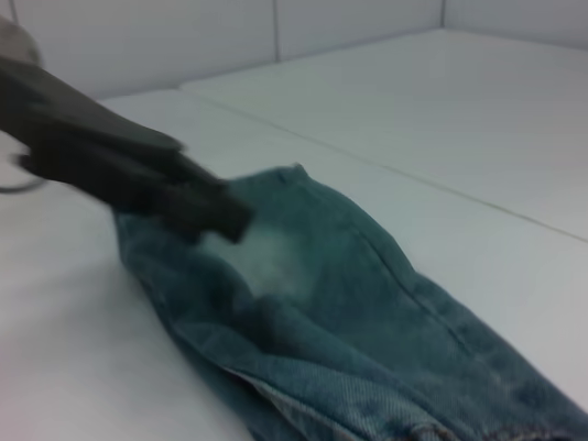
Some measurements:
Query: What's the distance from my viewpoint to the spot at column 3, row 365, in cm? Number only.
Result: 38.7
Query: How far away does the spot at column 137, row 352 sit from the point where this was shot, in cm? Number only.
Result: 39.8
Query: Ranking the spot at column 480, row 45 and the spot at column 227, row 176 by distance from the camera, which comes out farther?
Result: spot at column 480, row 45
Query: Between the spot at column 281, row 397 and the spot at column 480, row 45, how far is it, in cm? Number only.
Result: 101.2
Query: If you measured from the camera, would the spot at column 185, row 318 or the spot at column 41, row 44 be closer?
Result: spot at column 185, row 318
